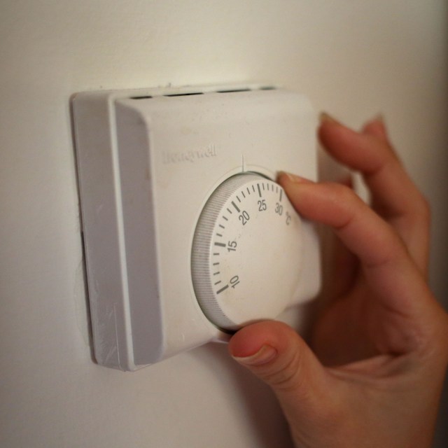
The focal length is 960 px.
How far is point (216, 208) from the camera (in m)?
0.287
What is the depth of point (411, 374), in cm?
36.7
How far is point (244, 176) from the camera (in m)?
0.300
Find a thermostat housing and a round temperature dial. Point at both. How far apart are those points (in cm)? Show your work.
Thermostat housing: at (169, 202), depth ≈ 27.6 cm
Round temperature dial: at (246, 251), depth ≈ 29.4 cm
Offset in the image plane ≈ 2.7 cm
Depth offset = 29.4 - 27.6 = 1.8 cm
Straight-line distance = sqrt(offset in the image plane^2 + depth offset^2) = sqrt(2.7^2 + 1.8^2) = 3.2 cm
